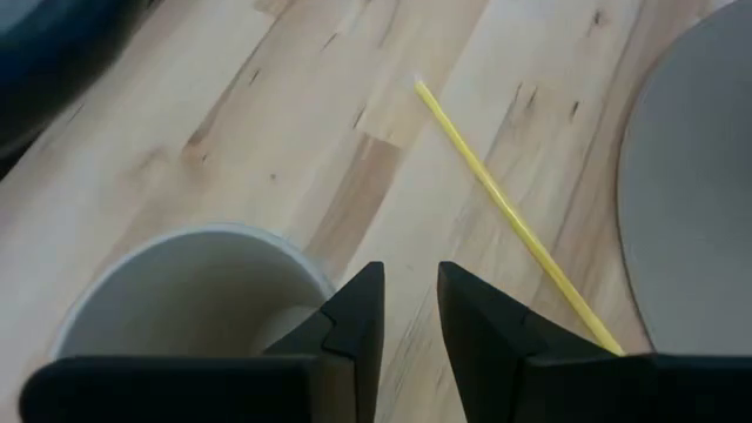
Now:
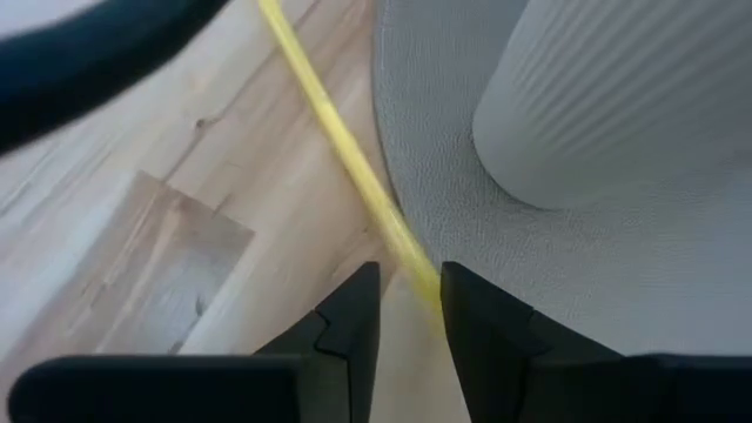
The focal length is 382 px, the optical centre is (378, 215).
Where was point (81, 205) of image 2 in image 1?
hidden
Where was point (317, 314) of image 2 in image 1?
on the gripper
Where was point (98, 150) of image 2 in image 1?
hidden
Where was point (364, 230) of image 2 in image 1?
hidden
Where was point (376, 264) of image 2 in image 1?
on the gripper
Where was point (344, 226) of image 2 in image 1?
hidden
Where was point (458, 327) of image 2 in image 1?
on the gripper
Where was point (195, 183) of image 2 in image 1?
hidden
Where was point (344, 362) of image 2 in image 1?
on the gripper
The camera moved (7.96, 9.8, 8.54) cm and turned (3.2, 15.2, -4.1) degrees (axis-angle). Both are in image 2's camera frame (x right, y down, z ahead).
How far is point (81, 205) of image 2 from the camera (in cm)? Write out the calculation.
In image 1: hidden, so can't triangulate
Estimated depth ≈ 10.9 cm
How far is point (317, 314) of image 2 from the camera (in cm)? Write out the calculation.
In image 1: it moves with the camera, so can't triangulate
Estimated depth ≈ 7.3 cm
